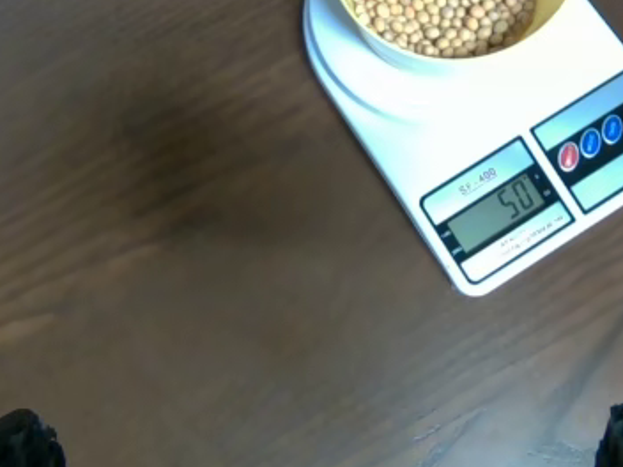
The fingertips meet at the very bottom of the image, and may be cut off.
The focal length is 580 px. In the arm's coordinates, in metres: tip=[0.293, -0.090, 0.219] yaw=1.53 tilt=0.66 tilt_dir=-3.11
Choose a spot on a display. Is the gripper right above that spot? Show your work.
Display: at (507, 207)
Going straight down, the gripper lands at: (353, 391)
Gap right in the picture ≈ 0.083 m
Gap up in the picture ≈ 0.097 m
Picture right, in the arm's axes = (cos(yaw), sin(yaw)) = (cos(1.53), sin(1.53)) = (0.041, 0.999)
Picture up, in the arm's axes = (-sin(yaw), cos(yaw)) = (-0.999, 0.041)
Move = gap right × picture right + gap up × picture up = 0.083 × (0.041, 0.999) + 0.097 × (-0.999, 0.041) = (-0.093, 0.087) m
New position = tip + move = (0.293, -0.090) + (-0.093, 0.087) = (0.200, -0.003) m
Length of the move = √((-0.093)² + 0.087²) = 0.127 m
Lined up (within 0.02 m)? 0.127 ≥ 0.02, so no
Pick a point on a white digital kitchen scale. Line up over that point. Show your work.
White digital kitchen scale: at (514, 151)
Going straight down, the gripper lands at: (353, 391)
Gap right in the picture ≈ 0.088 m
Gap up in the picture ≈ 0.129 m
Picture right, in the arm's axes = (cos(yaw), sin(yaw)) = (cos(1.53), sin(1.53)) = (0.041, 0.999)
Picture up, in the arm's axes = (-sin(yaw), cos(yaw)) = (-0.999, 0.041)
Move = gap right × picture right + gap up × picture up = 0.088 × (0.041, 0.999) + 0.129 × (-0.999, 0.041) = (-0.125, 0.093) m
New position = tip + move = (0.293, -0.090) + (-0.125, 0.093) = (0.168, 0.003) m
Length of the move = √((-0.125)² + 0.093²) = 0.156 m
Lined up already (within 0.02 m)? 0.156 ≥ 0.02, so no
